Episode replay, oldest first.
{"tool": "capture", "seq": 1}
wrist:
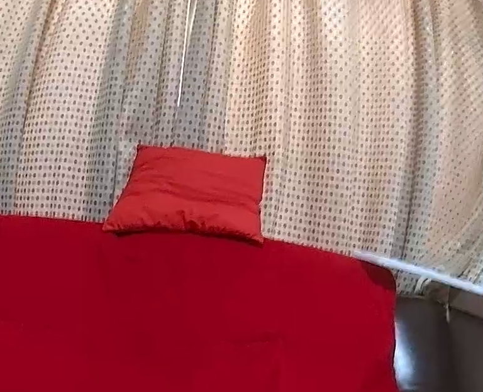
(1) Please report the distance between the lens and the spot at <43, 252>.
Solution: That's 34 inches.
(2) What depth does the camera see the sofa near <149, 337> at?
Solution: The camera is 31 inches from the sofa near <149, 337>.
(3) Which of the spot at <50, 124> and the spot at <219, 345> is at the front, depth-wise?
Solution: Closer: the spot at <219, 345>
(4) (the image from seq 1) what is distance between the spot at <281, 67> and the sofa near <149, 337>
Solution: About 37 inches apart.
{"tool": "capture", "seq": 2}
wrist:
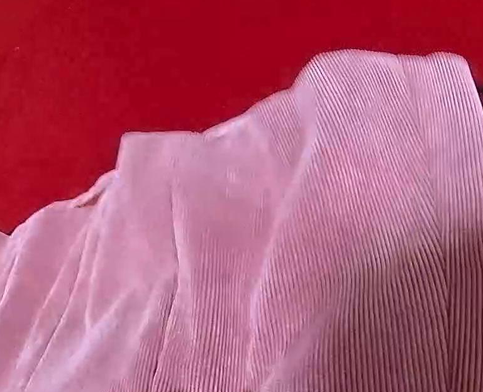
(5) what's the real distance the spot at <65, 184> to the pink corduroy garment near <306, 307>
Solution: Looks like 16 inches.
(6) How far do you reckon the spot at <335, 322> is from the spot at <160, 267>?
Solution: Estimated: 4 inches.
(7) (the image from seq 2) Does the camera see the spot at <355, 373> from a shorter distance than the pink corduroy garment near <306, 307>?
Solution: yes
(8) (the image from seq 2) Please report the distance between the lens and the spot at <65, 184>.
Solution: That's 17 inches.
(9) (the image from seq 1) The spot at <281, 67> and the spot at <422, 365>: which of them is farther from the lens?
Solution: The spot at <281, 67> sits farther back.
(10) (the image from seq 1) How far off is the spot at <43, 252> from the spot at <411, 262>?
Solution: Just about 44 inches.
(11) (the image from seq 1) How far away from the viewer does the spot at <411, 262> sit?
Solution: 47 inches, roughly.
